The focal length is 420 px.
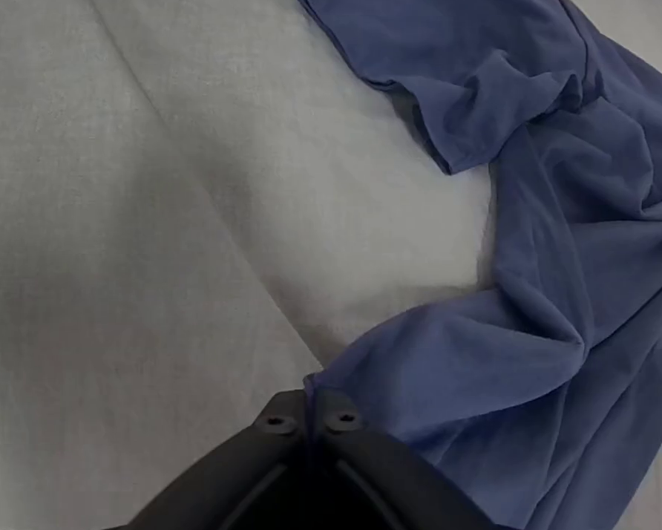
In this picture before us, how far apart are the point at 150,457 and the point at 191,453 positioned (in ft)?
0.043

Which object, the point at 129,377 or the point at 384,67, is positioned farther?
the point at 384,67

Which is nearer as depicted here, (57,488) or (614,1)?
(57,488)

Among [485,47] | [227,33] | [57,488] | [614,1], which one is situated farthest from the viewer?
[614,1]

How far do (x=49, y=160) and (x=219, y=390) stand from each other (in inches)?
4.09

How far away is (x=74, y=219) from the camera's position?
12.9 centimetres

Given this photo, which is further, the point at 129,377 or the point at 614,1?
the point at 614,1

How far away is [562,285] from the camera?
0.181 metres

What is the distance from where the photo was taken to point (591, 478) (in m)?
0.161

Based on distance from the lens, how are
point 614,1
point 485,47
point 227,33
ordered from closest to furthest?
point 227,33
point 485,47
point 614,1

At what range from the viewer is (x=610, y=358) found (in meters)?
0.181

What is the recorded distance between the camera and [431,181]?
0.613 feet

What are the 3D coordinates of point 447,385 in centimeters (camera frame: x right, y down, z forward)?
(3.9, 4.1, 13.5)

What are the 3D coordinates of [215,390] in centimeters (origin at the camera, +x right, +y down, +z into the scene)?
(-3.6, 4.1, 13.0)

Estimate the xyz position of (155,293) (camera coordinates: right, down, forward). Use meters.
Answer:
(-0.058, 0.011, 0.132)

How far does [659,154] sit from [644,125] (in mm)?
27

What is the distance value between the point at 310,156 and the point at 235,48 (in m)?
0.066

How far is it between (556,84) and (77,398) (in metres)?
0.270

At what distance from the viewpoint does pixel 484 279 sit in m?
0.180

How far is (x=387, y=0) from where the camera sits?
0.687 feet

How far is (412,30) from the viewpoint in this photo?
0.682 feet

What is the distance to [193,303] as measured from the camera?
0.446 ft
